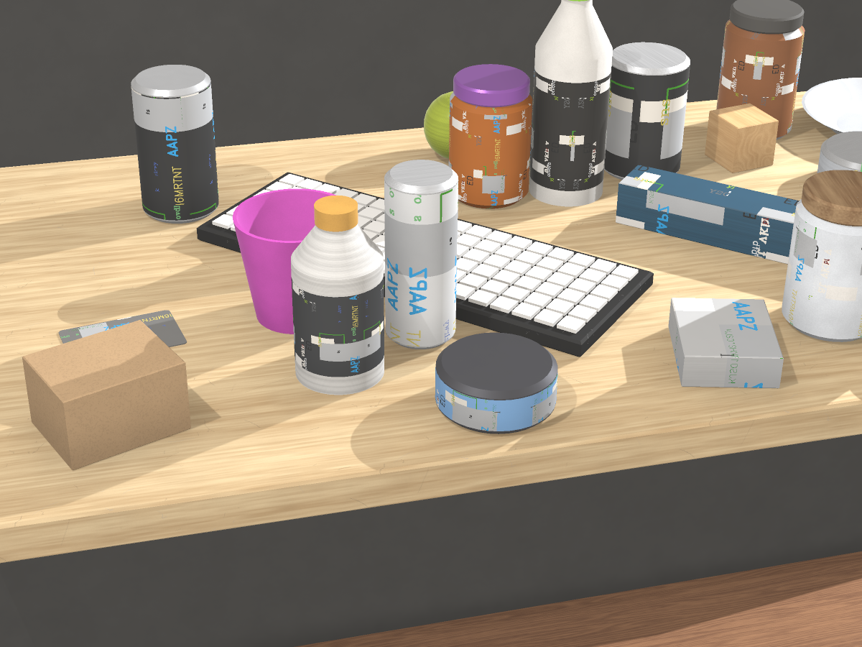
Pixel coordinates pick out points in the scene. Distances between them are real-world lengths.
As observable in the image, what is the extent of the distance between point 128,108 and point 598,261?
607 mm

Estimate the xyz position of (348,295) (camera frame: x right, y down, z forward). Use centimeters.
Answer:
(-5.6, -1.9, 105.8)

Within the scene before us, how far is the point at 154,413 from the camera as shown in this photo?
1035 mm

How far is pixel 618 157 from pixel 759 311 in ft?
0.963

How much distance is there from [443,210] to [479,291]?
0.117 metres

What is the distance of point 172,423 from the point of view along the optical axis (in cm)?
104.8

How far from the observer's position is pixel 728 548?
214.4cm

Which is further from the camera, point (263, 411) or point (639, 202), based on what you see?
point (639, 202)

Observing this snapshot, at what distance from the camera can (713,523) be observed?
2114mm

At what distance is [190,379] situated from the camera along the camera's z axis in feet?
3.653

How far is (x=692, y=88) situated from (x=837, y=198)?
2.195ft

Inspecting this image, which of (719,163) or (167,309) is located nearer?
(167,309)

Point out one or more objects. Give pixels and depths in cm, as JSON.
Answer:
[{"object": "can", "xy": [420, 253], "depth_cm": 110.7}]

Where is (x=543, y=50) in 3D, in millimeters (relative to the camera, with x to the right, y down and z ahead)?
(95, -231, 1308)

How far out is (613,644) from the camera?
2.041 metres

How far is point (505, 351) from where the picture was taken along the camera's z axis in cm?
108.4

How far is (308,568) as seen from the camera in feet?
6.472

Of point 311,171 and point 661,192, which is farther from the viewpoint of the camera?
point 311,171
